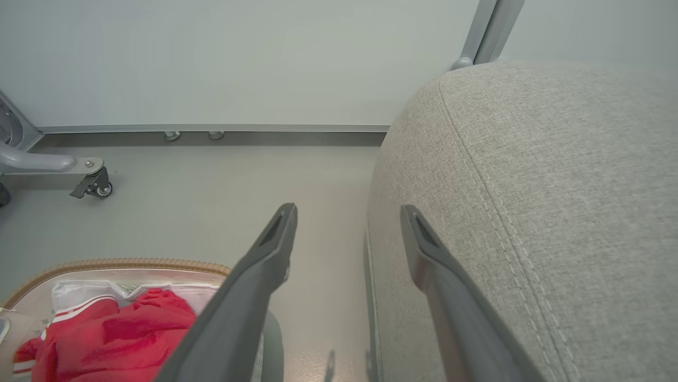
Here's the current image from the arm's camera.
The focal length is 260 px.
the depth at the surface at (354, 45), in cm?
48.0 centimeters.
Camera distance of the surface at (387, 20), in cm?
45.1 centimeters.
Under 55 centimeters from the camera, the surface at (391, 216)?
Yes.
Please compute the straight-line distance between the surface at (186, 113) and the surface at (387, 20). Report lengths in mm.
464 millimeters.
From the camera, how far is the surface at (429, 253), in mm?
82 millimeters.
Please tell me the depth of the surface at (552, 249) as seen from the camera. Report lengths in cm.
12.7 centimeters.
